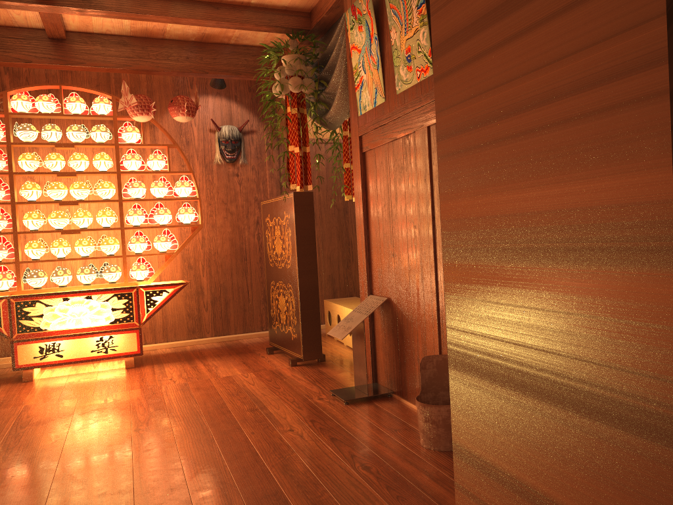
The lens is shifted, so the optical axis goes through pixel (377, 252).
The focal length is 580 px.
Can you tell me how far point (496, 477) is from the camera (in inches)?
13.8

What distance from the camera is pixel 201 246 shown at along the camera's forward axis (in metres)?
5.44

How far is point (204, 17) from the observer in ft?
12.7

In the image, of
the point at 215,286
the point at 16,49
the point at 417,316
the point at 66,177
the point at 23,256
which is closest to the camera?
the point at 417,316

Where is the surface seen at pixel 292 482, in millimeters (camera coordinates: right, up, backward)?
(-318, -868, -2188)

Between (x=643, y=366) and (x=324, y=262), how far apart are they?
5717 millimetres

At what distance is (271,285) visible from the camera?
4688mm

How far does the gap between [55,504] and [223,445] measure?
2.32 feet

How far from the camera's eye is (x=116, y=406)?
3.38 meters

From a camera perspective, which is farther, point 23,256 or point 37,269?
point 23,256

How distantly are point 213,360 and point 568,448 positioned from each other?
4.56m

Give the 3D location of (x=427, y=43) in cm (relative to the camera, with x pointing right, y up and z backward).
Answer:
(23, 94, -262)

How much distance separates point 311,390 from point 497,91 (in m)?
3.34

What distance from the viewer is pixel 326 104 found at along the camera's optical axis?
4.12 metres

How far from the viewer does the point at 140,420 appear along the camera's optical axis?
3087 millimetres

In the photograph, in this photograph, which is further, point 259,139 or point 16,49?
point 259,139

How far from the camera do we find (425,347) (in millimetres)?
2893

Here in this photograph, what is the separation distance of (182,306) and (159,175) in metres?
1.22

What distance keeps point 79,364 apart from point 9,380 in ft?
1.74

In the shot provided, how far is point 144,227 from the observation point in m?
4.66

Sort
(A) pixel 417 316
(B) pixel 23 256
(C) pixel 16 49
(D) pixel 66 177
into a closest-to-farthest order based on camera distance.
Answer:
(A) pixel 417 316 < (C) pixel 16 49 < (D) pixel 66 177 < (B) pixel 23 256

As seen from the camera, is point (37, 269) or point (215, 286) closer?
point (37, 269)

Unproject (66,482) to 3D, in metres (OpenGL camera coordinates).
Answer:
(-1.24, -0.91, -2.31)
